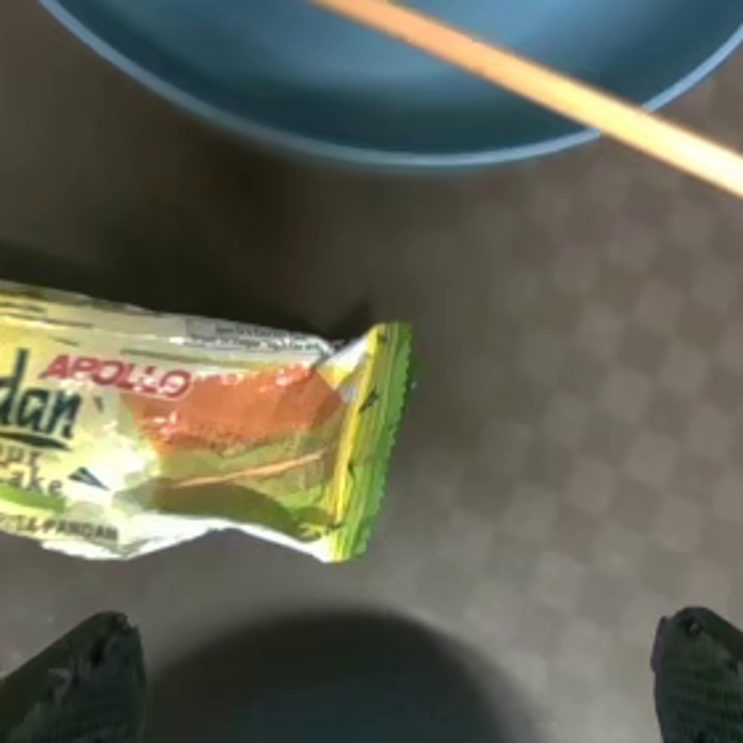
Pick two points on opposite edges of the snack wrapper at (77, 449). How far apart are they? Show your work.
Real size ≈ 5.5 cm
Edges: (62, 549), (99, 303)
Apparent size = √((99 - 62)² + (549 - 303)²) = 249 px
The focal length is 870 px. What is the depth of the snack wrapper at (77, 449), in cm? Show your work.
Depth = focal length · real size / apparent size = 870 · 5.5 / 249 = 19.2 cm
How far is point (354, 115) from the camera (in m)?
0.212
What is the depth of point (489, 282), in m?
0.221
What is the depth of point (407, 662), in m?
0.204
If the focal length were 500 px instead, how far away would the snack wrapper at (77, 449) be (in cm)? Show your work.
Depth = focal length · real size / apparent size = 500 · 5.5 / 249 = 11.0 cm
